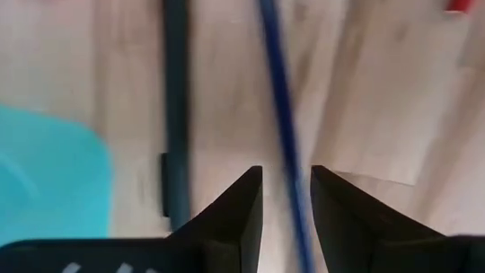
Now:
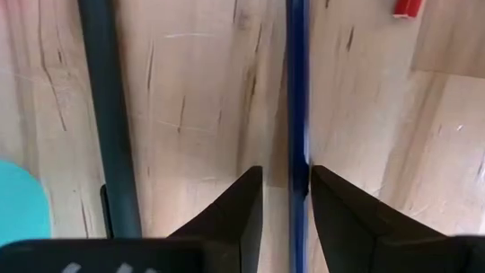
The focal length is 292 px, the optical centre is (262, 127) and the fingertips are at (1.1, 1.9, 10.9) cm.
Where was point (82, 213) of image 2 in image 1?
[143, 176]
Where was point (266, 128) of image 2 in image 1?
[313, 114]
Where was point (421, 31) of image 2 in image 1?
[471, 28]
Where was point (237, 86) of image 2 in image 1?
[292, 72]
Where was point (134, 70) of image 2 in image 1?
[198, 53]
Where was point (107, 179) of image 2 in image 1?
[168, 147]
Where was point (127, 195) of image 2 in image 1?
[181, 166]
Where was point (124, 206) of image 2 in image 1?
[180, 174]
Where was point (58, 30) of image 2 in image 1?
[136, 11]
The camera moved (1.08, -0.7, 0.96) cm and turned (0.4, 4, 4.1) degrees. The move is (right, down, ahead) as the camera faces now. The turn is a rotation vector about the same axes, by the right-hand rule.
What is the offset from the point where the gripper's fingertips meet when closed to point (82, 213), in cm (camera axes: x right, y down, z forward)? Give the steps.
In image 1: (143, 176)
Lens distortion: small
Corrected for the turn = (143, 176) rotated by (-0.4, -4, -4.1) degrees = (122, 189)
Parallax in x = 122 - 82 = 40 px
Pixels from centre = 122 - 262 = -140 px
Depth = (focal length * move right - pixels from centre * move ahead) / parallax = (292 * 1.08 - (-140) * 0.96) / 40 = (315.36 - (-134.4)) / 40 = 449.76 / 40 = 11.2 cm
Right of the camera = (x - centre x) * depth / focal length = (82 - 262) * 11.2 / 292 = -6.9 cm
Down from the camera = (y - centre y) * depth / focal length = (213 - 127) * 11.2 / 292 = 3.3 cm
From the fingertips = (right, down, depth) - fingertips = (-6.9, 3.3, 11.2) - (1.1, 1.9, 10.9) = (-8.0, 1.4, 0.3) cm
Between the fingers? no
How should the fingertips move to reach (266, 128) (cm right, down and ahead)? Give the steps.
In image 1: (313, 114)
Lens distortion: small
Corrected for the turn = (313, 114) rotated by (-0.4, -4, -4.1) degrees = (291, 113)
Parallax in x = 291 - 266 = 25 px
Pixels from centre = 291 - 262 = 29 px
Depth = (focal length * move right - pixels from centre * move ahead) / parallax = (292 * 1.08 - 29 * 0.96) / 25 = (315.36 - 27.84) / 25 = 287.52 / 25 = 11.5 cm
Right of the camera = (x - centre x) * depth / focal length = (266 - 262) * 11.5 / 292 = 0.2 cm
Down from the camera = (y - centre y) * depth / focal length = (128 - 127) * 11.5 / 292 = 0.0 cm
From the fingertips = (right, down, depth) - fingertips = (0.2, 0.0, 11.5) - (1.1, 1.9, 10.9) = (-0.9, -1.9, 0.6) cm
Between the fingers? maybe
